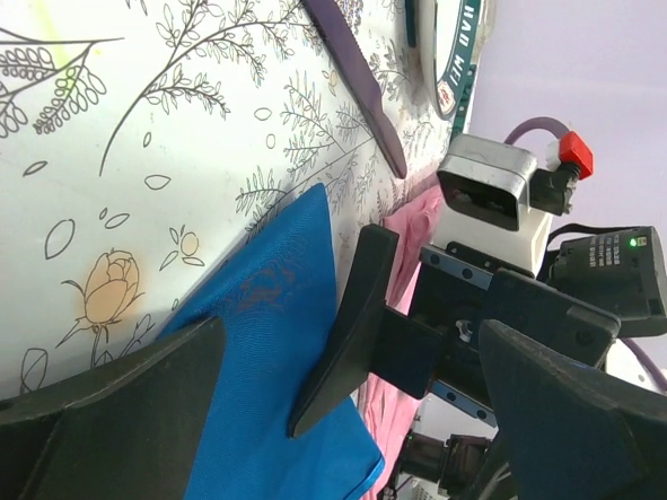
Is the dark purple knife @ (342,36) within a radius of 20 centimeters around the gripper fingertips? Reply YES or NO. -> YES
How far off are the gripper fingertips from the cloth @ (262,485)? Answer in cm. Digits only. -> 11.5
